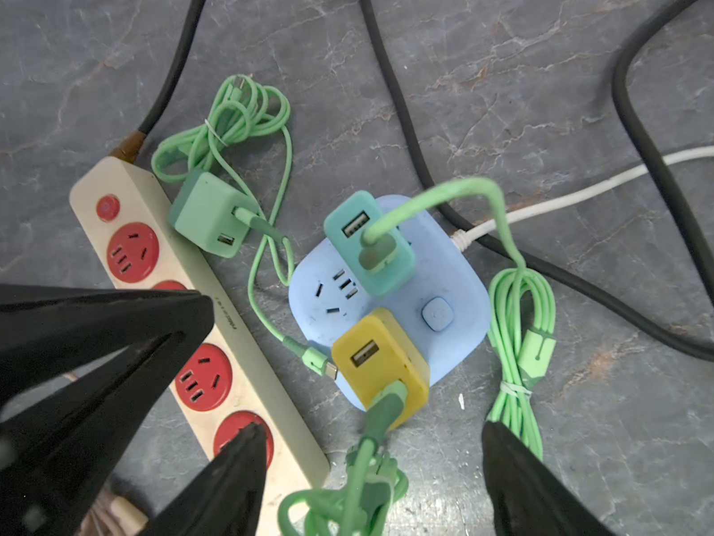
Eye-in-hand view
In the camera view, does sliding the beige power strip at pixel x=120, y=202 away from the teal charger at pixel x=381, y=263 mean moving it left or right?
Left
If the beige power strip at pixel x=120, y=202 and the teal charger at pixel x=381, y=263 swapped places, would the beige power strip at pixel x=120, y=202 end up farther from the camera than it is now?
No
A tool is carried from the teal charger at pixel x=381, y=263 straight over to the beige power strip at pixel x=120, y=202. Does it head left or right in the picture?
Left
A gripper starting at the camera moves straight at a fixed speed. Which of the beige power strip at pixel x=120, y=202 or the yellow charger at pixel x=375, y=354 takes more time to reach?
The beige power strip
